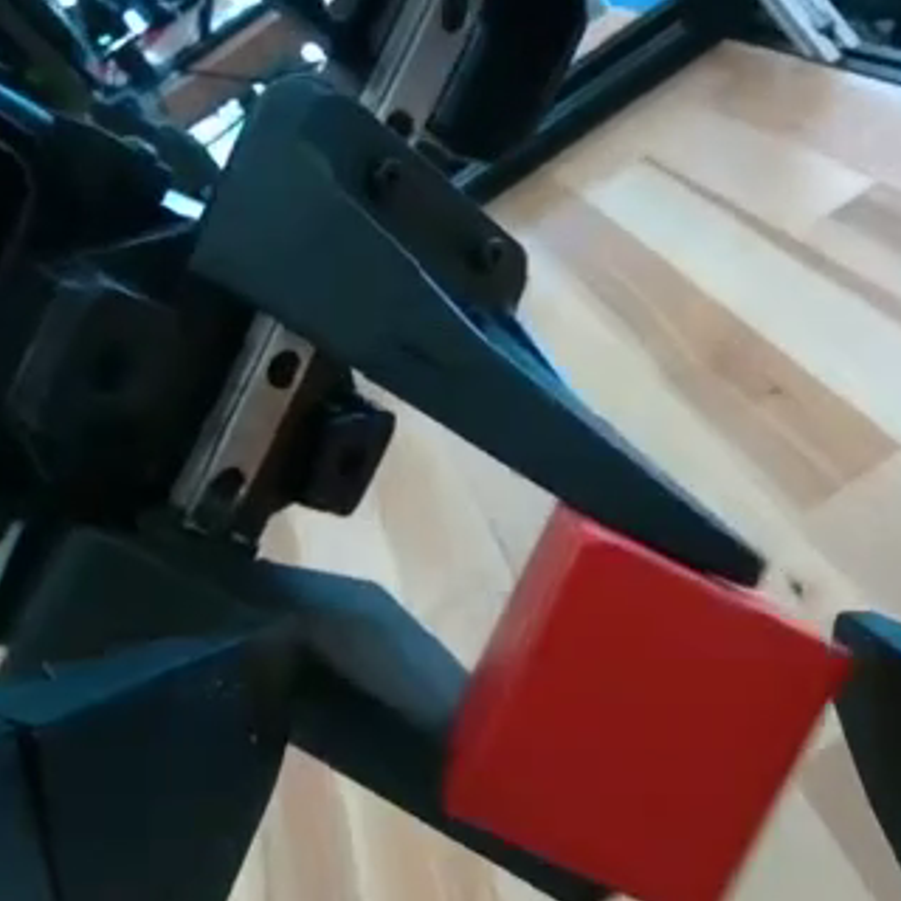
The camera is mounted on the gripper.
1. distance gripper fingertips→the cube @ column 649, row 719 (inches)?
0.9 in
